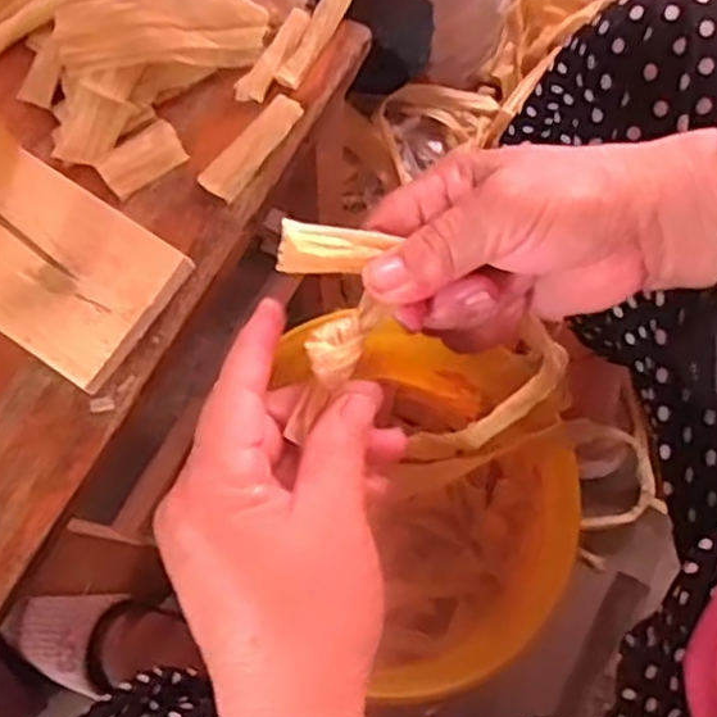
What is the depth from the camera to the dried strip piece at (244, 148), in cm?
42.3
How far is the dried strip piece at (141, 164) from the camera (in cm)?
42.0
